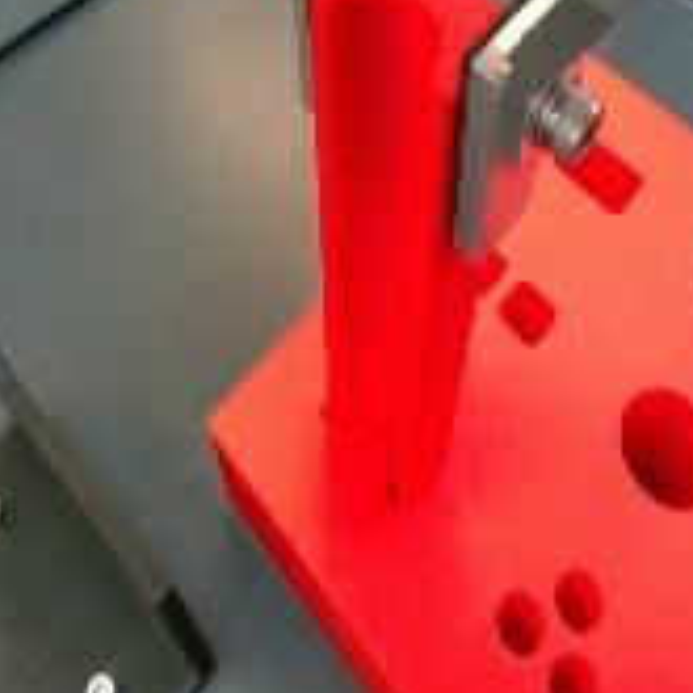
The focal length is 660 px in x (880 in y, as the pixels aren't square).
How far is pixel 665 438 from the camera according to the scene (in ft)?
0.825

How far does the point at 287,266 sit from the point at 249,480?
11.6cm

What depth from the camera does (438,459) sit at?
0.722ft

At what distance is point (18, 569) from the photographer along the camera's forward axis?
0.262m

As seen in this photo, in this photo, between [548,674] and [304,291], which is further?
[304,291]

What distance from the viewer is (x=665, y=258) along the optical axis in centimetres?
26.3

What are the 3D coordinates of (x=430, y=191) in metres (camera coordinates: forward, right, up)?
(0.127, 0.017, 0.023)

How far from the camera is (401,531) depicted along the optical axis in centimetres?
22.0

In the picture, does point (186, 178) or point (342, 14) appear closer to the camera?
point (342, 14)

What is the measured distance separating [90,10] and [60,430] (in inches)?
8.70

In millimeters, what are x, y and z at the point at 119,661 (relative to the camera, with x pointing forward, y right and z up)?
(248, -82, -86)

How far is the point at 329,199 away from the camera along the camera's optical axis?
0.158 meters

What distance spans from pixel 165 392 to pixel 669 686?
0.214 meters

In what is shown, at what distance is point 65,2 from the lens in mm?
402

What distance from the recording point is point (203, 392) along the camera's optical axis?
0.980 feet

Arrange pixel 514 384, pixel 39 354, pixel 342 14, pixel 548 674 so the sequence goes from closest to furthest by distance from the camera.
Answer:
pixel 342 14 < pixel 548 674 < pixel 514 384 < pixel 39 354

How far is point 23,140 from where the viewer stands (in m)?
0.362

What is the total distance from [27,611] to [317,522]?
119mm

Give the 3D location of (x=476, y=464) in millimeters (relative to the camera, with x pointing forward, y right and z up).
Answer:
(229, 45, -30)

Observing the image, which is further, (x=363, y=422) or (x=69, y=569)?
(x=69, y=569)

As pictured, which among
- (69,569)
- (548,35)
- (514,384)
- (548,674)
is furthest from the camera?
(69,569)

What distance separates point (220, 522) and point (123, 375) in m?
0.072

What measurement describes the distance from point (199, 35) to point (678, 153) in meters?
0.276
